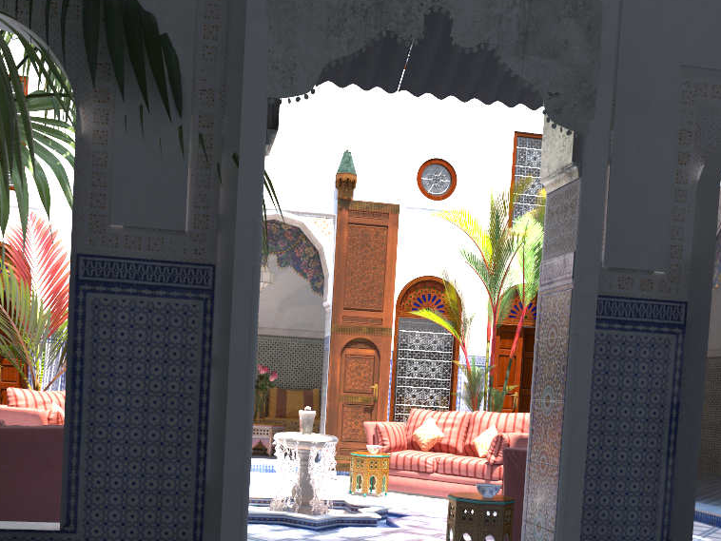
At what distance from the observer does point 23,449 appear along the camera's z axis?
11.4 feet

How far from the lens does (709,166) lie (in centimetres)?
338

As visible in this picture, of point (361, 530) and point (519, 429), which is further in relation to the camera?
point (519, 429)

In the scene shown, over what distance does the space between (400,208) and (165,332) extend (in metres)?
5.27

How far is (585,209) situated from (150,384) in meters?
1.61

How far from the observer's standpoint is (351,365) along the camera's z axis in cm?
766

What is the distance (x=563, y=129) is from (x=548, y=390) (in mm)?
914

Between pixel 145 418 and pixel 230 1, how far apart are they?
1484mm

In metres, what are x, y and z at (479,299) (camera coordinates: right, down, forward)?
(1.13, 0.29, 8.06)

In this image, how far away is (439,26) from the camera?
371 centimetres

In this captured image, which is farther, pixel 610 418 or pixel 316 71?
pixel 610 418

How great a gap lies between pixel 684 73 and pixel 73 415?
2.61 meters

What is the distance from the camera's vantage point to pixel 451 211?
7.35 meters

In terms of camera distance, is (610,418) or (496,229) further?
(496,229)

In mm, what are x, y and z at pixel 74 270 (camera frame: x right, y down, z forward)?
(-970, -2, 2841)

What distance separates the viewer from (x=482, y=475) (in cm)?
607

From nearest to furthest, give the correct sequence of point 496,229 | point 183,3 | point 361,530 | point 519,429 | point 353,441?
point 183,3
point 361,530
point 519,429
point 496,229
point 353,441

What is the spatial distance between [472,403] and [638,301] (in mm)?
4053

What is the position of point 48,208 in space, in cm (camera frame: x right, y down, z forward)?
(-157, -31, 427)

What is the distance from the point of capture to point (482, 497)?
12.3ft

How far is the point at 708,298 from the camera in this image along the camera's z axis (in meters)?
3.21

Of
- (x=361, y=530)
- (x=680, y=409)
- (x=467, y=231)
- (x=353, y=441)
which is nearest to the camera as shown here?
(x=680, y=409)

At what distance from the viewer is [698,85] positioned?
345 centimetres
